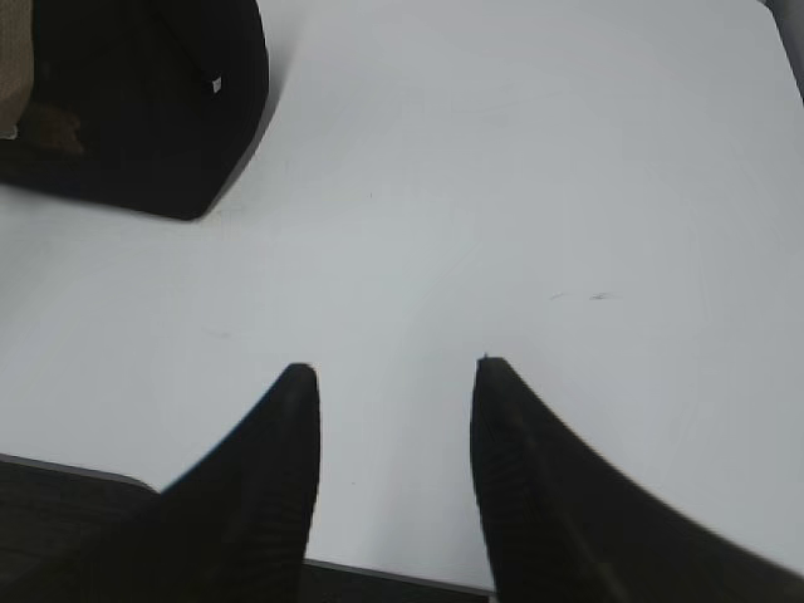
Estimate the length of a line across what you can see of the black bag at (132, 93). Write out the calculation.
Actual span ≈ 16.5 cm
Edge pixels: (34, 74), (268, 120)
Span in the image = √((268 − 34)² + (120 − 74)²) = 238 px
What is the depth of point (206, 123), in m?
0.41
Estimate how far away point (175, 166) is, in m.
0.40
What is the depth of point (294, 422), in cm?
9.2
